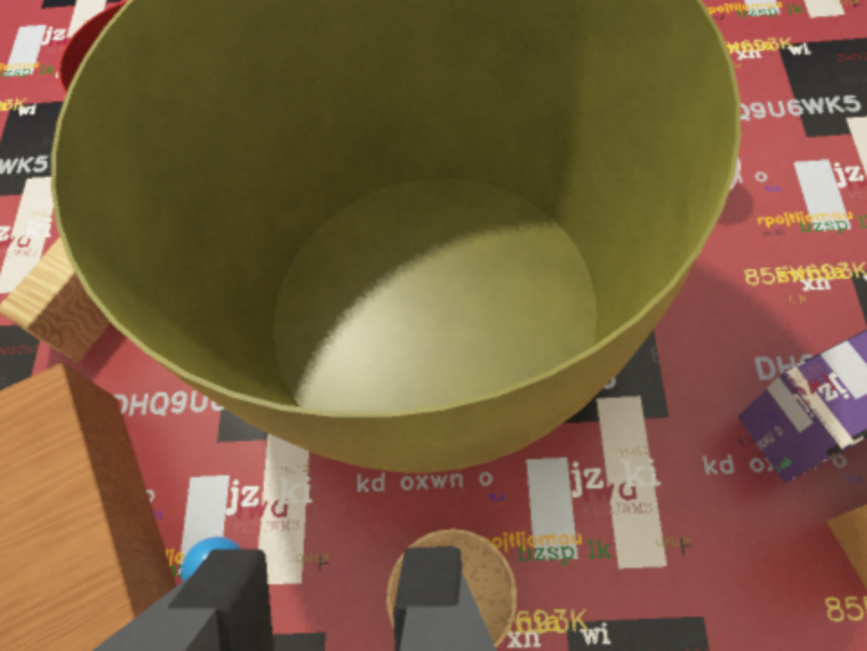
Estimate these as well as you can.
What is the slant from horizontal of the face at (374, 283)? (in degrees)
0

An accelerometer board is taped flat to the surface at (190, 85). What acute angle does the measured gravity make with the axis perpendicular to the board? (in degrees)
85

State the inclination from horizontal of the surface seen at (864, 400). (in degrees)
0

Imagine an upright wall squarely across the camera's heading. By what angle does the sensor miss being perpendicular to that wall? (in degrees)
28

